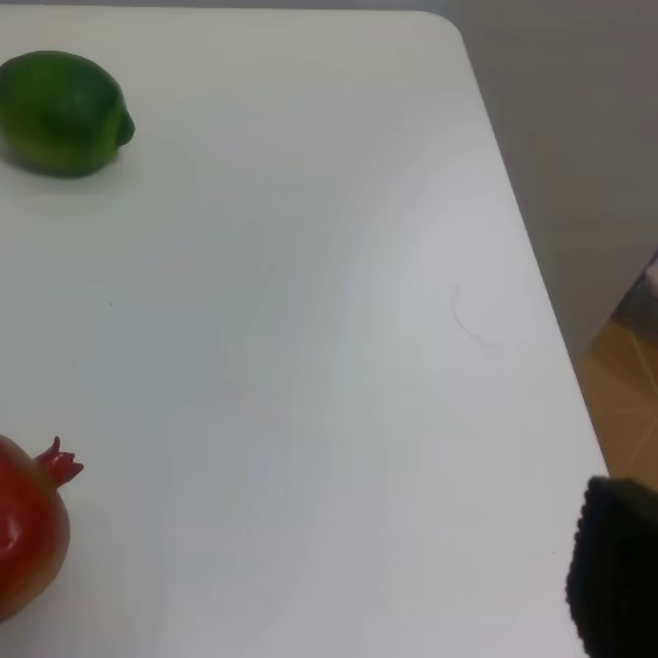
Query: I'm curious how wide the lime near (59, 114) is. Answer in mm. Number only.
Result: 79
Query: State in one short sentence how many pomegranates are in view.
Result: There is one pomegranate in view.
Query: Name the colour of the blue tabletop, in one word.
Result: White
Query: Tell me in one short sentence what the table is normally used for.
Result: It is used for putting things on.
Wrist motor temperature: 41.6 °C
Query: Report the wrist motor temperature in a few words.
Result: It is 41.6 °C.
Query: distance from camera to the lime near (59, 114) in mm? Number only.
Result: 487
